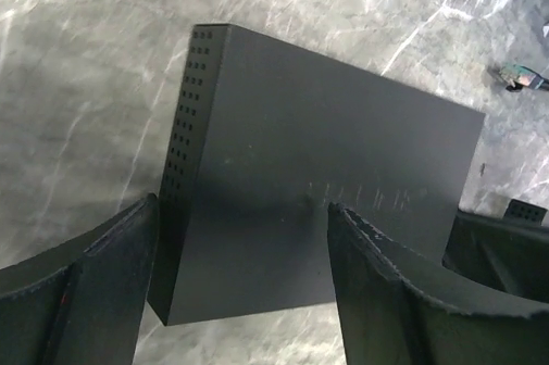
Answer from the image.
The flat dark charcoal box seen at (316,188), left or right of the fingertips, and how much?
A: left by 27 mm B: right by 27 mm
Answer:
B
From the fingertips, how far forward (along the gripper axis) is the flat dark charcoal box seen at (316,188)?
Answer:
14 mm.
